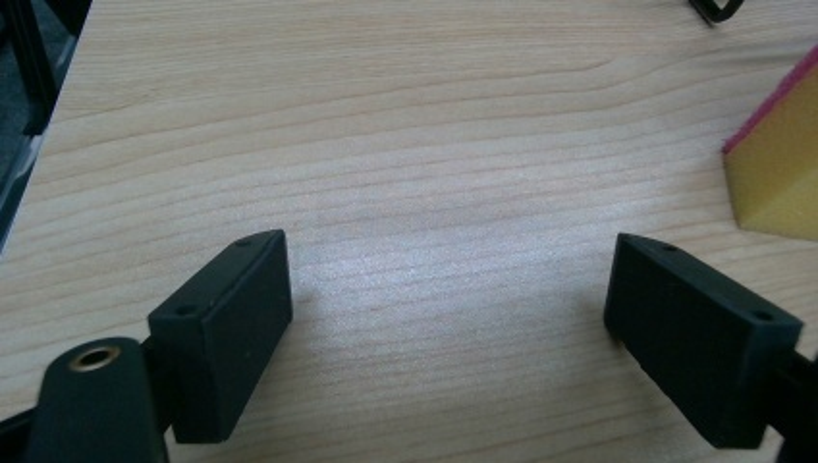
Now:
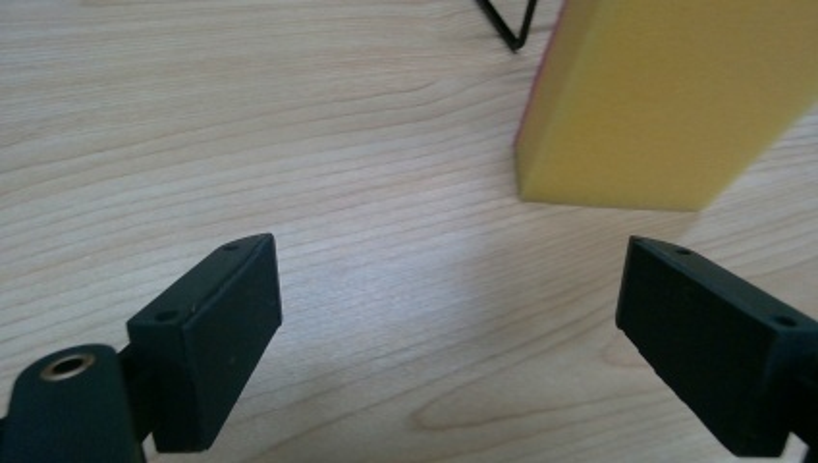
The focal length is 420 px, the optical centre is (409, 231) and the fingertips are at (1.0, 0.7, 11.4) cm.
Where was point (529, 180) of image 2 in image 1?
[763, 210]
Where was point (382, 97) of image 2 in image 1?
[546, 76]
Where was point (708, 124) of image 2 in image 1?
out of view
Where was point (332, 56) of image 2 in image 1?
[481, 21]
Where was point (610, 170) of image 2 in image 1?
out of view
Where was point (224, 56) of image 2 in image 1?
[353, 15]
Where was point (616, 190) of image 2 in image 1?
out of view
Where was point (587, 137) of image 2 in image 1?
out of view
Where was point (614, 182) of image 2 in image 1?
out of view
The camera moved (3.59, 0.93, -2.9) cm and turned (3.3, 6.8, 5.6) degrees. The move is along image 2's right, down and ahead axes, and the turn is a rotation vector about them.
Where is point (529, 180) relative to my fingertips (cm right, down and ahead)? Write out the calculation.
Match in image 1: (763, 210)
Lens distortion: small
Corrected for the turn = (763, 210) rotated by (-3.3, -6.8, -5.6) degrees = (682, 206)
Parallax in x = 682 - 529 = 153 px
Pixels from centre = 682 - 409 = 273 px
Depth = (focal length * move right - pixels from centre * move ahead) / parallax = (420 * 3.59 - 273 * (-2.9)) / 153 = (1507.8 - (-791.7)) / 153 = 2299.5 / 153 = 15.0 cm
Right of the camera = (x - centre x) * depth / focal length = (529 - 409) * 15.0 / 420 = 4.3 cm
Down from the camera = (y - centre y) * depth / focal length = (180 - 231) * 15.0 / 420 = -1.8 cm
Offset = (right, down, depth) - fingertips = (4.3, -1.8, 15.0) - (1.0, 0.7, 11.4) = (3.3, -2.5, 3.6) cm
Between the fingers? no
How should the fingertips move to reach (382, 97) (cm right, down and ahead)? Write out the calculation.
Match in image 1: (546, 76)
Lens distortion: small
Corrected for the turn = (546, 76) rotated by (-3.3, -6.8, -5.6) degrees = (477, 97)
Parallax in x = 477 - 382 = 95 px
Pixels from centre = 477 - 409 = 68 px
Depth = (focal length * move right - pixels from centre * move ahead) / parallax = (420 * 3.59 - 68 * (-2.9)) / 95 = (1507.8 - (-197.2)) / 95 = 1705 / 95 = 17.9 cm
Right of the camera = (x - centre x) * depth / focal length = (382 - 409) * 17.9 / 420 = -1.2 cm
Down from the camera = (y - centre y) * depth / focal length = (97 - 231) * 17.9 / 420 = -5.7 cm
Offset = (right, down, depth) - fingertips = (-1.2, -5.7, 17.9) - (1.0, 0.7, 11.4) = (-2.2, -6.4, 6.5) cm
Between the fingers? no
